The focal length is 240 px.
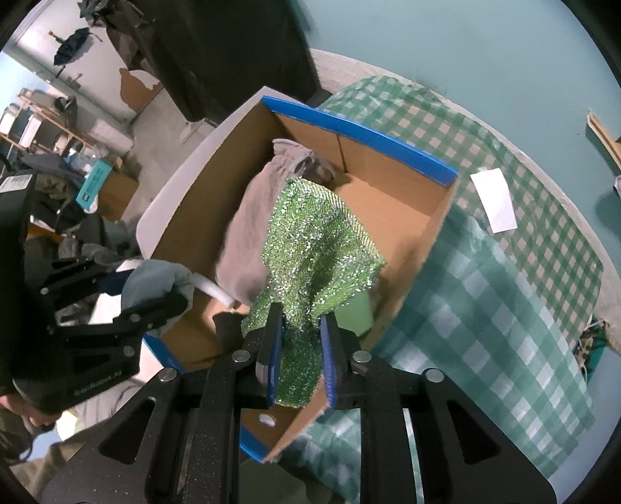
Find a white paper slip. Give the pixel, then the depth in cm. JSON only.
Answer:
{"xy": [493, 201], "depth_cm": 53.2}

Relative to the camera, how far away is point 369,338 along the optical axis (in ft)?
0.590

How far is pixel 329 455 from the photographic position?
0.232 m

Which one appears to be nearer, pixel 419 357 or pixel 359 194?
pixel 419 357

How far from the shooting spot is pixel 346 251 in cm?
11.7

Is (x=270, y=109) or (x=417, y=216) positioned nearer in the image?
(x=270, y=109)

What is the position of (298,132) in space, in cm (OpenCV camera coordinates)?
(-1.3, -14.5, 26.6)

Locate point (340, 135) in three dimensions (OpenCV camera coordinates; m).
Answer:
(0.032, -0.121, 0.229)

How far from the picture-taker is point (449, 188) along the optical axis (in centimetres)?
18.5

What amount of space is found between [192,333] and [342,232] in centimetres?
26.9

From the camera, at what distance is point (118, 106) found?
1.530 metres

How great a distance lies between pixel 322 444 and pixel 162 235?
32.1cm

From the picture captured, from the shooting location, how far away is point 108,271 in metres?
0.138

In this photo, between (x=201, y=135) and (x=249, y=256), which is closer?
(x=249, y=256)

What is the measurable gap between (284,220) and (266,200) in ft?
0.542

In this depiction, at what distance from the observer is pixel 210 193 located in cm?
25.3

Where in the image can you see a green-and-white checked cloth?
(505,310)

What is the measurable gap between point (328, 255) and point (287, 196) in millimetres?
37

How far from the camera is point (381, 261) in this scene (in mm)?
115
